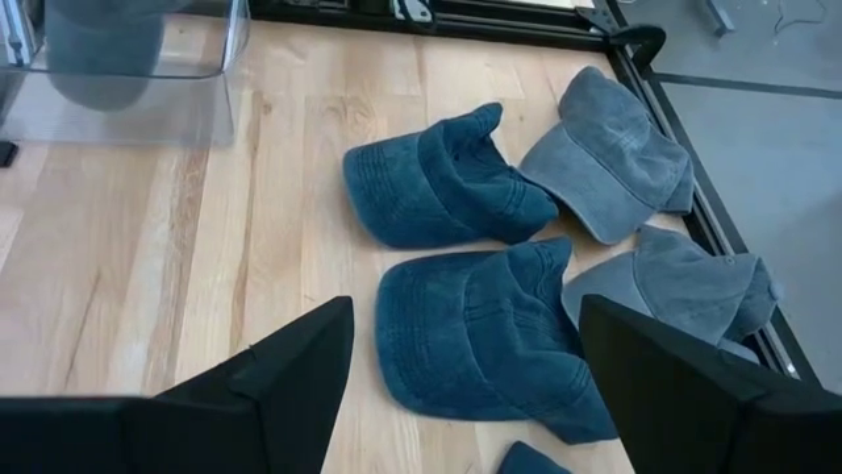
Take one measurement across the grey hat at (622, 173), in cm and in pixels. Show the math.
True span ≈ 16.0 cm
Opposite edges: (561, 120), (665, 211)
Span in pixels = √((665 − 561)² + (211 − 120)²) = 138 px
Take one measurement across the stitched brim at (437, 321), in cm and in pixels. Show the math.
True span ≈ 13.7 cm
Opposite edges: (426, 259), (456, 418)
Span in pixels = √((456 − 426)² + (418 − 259)²) = 162 px
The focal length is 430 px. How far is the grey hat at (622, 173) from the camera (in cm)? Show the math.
Distance = focal length × true span / span in pixels = 430 × 16.0 / 138 = 49.9 cm
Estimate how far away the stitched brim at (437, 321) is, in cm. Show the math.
Distance = focal length × true span / span in pixels = 430 × 13.7 / 162 = 36.4 cm
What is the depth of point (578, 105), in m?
0.508
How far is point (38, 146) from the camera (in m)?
0.402
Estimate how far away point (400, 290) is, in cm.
36.6
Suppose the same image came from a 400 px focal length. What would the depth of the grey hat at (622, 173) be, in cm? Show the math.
Distance = focal length × true span / span in pixels = 400 × 16.0 / 138 = 46.4 cm
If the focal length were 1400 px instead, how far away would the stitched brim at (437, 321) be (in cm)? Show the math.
Distance = focal length × true span / span in pixels = 1400 × 13.7 / 162 = 118.4 cm
